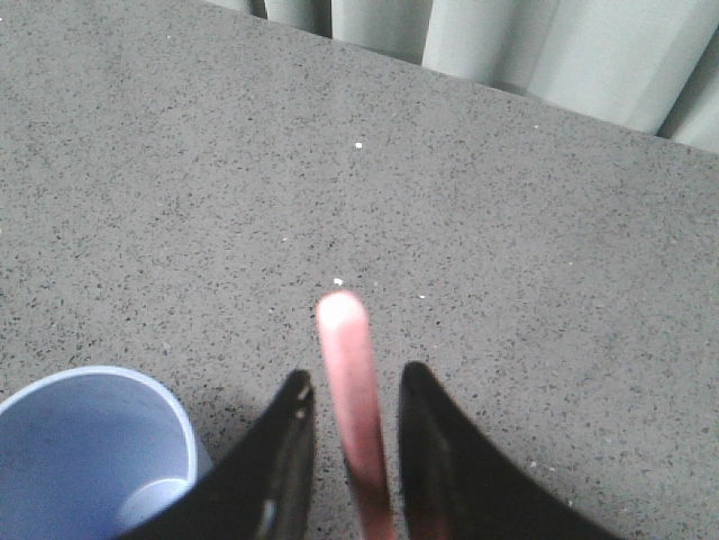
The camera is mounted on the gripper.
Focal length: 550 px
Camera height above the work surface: 286 millimeters
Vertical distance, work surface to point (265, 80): 0 millimeters
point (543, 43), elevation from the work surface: 25 millimeters
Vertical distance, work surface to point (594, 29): 58 millimeters
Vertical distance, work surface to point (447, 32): 31 millimeters
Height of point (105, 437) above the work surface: 63 millimeters
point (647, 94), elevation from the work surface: 31 millimeters
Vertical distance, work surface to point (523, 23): 36 millimeters
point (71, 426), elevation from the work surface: 81 millimeters
